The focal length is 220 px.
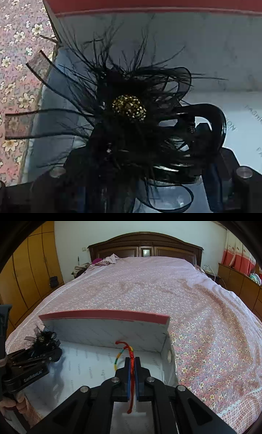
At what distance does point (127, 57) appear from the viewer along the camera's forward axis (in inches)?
4.87

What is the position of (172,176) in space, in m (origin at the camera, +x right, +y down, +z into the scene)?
(0.017, 0.031, 0.093)

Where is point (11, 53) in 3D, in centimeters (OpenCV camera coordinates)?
(-10.9, -4.4, 17.6)

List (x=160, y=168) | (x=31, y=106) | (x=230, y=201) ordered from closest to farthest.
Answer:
(x=230, y=201)
(x=160, y=168)
(x=31, y=106)

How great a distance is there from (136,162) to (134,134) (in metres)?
0.011

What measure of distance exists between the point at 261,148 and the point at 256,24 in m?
0.081

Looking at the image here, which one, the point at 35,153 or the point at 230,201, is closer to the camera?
the point at 230,201

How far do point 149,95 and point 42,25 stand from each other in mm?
152

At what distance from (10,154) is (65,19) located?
9.6cm

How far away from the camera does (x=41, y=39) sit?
0.603ft

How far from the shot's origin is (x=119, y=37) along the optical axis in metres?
0.111

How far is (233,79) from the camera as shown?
0.478 ft

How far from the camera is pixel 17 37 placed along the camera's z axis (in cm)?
18.6

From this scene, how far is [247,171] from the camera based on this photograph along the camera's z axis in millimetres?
75

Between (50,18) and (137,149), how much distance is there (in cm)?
7.4

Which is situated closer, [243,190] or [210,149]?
[243,190]

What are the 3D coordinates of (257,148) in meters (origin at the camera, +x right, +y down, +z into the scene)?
(0.083, 0.030, 0.130)

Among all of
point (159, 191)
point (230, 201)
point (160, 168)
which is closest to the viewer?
point (230, 201)

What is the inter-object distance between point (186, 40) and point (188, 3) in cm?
2.4

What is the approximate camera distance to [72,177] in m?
0.081

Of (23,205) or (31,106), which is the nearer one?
(23,205)

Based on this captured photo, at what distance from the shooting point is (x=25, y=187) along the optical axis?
0.251 ft

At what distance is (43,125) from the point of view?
0.335ft
